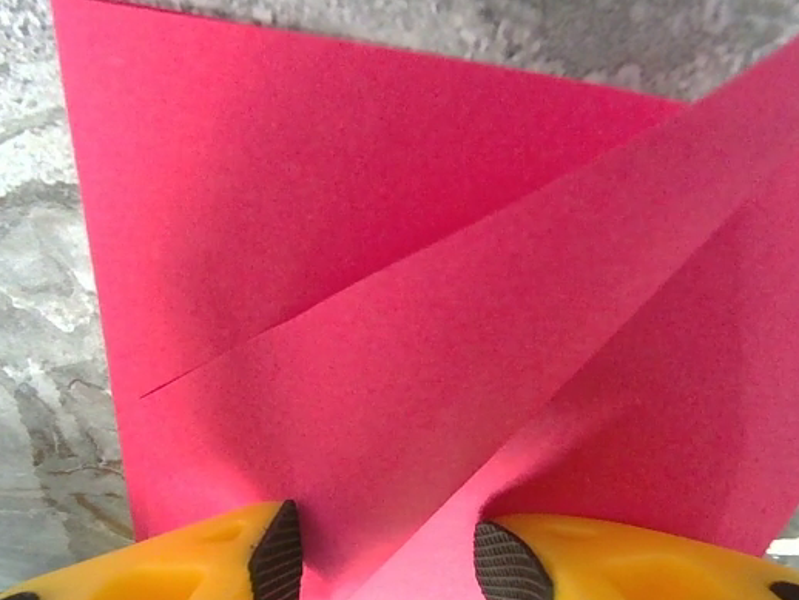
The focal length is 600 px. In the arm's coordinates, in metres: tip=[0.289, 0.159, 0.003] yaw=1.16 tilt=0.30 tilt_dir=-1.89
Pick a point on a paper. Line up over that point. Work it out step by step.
Paper: pixel (411, 281)
Going straight down, the gripper lands at: (403, 524)
Gap right in the image ≈ 0.003 m
Gap up in the image ≈ 0.043 m
Image right, in the arm's axes = (cos(yaw), sin(yaw)) = (cos(1.16), sin(1.16)) = (0.399, 0.917)
Image up, in the arm's axes = (-sin(yaw), cos(yaw)) = (-0.917, 0.399)
Move = gap right * image right + gap up * image up = 0.003 * (0.399, 0.917) + 0.043 * (-0.917, 0.399) = (-0.038, 0.020) m
Target = tip + move = (0.289, 0.159) + (-0.038, 0.020) = (0.251, 0.179) m
Distance to move = sqrt((-0.038)^2 + 0.020^2) = 0.043 m
Lined up already (within 0.02 m)? 0.043 >= 0.02, so no
